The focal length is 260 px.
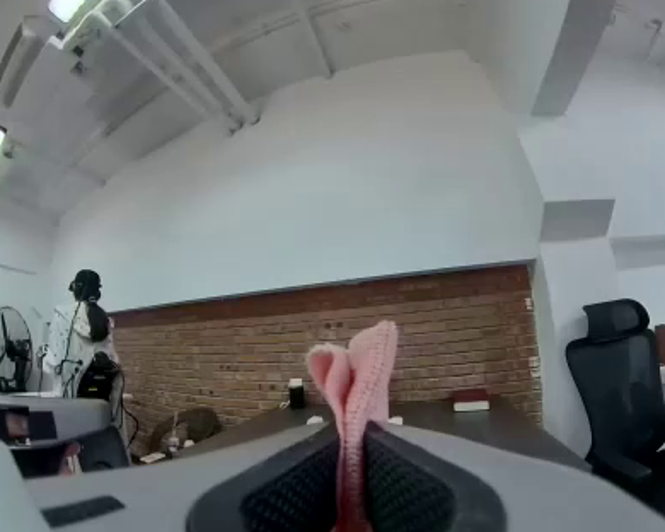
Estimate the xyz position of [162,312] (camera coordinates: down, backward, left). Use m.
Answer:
(0.356, -1.887, 1.397)

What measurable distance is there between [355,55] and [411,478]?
7.629ft

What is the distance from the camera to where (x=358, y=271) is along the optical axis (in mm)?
1313

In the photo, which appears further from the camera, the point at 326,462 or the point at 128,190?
the point at 128,190

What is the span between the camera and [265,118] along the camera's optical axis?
6.118 feet

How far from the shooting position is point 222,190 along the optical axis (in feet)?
5.868

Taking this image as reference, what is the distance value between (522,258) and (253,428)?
57.92 inches

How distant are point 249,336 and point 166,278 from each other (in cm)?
82.9

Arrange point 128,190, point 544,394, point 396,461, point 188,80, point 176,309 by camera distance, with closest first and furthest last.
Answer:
point 396,461 < point 544,394 < point 188,80 < point 176,309 < point 128,190

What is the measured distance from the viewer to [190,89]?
154.1cm

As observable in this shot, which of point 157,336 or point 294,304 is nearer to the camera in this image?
point 294,304

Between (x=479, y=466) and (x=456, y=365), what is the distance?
4.351 feet

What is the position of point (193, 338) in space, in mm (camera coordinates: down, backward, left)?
(511, -1719, 1027)

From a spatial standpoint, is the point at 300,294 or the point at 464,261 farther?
the point at 300,294

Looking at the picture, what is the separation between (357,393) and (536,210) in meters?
1.333

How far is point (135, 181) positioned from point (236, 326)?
2031 mm

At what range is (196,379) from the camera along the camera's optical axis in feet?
5.324

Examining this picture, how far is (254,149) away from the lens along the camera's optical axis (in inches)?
70.74

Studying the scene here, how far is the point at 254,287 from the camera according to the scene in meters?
1.488

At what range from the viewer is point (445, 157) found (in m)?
1.325

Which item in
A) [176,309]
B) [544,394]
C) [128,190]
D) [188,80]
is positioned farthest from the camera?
[128,190]

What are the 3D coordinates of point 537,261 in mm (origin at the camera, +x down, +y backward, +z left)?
(-43, -1035, -1002)

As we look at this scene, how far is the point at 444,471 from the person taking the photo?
0.055 m
